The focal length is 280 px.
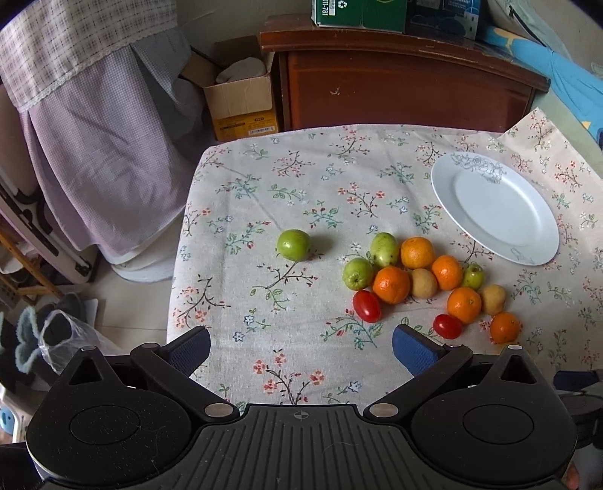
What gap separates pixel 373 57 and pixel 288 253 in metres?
0.288

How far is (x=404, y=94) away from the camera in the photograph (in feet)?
1.129

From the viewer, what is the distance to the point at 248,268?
0.263 meters

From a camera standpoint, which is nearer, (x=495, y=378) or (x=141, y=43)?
(x=495, y=378)

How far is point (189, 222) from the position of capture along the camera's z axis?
300mm

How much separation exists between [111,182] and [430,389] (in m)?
0.553

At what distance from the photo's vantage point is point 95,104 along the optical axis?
30.8cm

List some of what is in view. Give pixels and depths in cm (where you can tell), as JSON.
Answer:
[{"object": "plastic bag", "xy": [63, 340]}, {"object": "cardboard box", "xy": [240, 98], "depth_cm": 44.4}, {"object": "wooden cabinet", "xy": [396, 83], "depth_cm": 32.8}]

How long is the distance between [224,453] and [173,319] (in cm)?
21.3

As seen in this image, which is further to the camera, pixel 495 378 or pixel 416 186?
pixel 416 186

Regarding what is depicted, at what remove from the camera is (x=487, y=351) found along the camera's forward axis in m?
0.201

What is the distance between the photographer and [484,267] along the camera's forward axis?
253mm

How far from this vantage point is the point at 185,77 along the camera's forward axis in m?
0.406

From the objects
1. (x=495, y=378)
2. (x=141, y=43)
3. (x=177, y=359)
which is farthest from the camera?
(x=141, y=43)

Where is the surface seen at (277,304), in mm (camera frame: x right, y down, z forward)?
(-22, 38, 240)

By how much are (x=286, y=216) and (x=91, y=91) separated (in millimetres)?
385

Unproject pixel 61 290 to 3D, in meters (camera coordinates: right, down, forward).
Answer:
(-0.678, 0.084, 0.575)

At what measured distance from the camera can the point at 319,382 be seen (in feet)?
0.654
